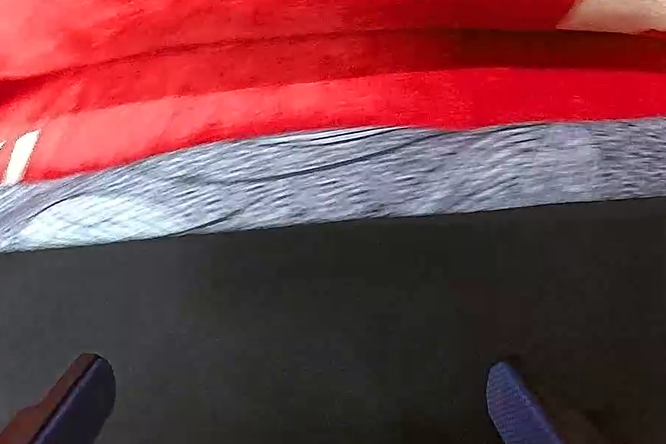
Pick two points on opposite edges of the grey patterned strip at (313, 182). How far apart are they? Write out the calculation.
Physical span: about 3.1 cm
Edges: (309, 133), (317, 221)
Span in pixels = sqrt((317 - 309)^2 + (221 - 133)^2) = 88 px
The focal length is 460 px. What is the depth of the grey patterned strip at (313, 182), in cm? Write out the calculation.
Distance from the camera = focal length * physical span / span in pixels = 460 * 3.1 / 88 = 16.2 cm
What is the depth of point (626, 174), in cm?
14.5
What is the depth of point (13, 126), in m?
0.22
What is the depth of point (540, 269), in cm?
14.8
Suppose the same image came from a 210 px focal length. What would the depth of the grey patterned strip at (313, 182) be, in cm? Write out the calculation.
Distance from the camera = focal length * physical span / span in pixels = 210 * 3.1 / 88 = 7.4 cm
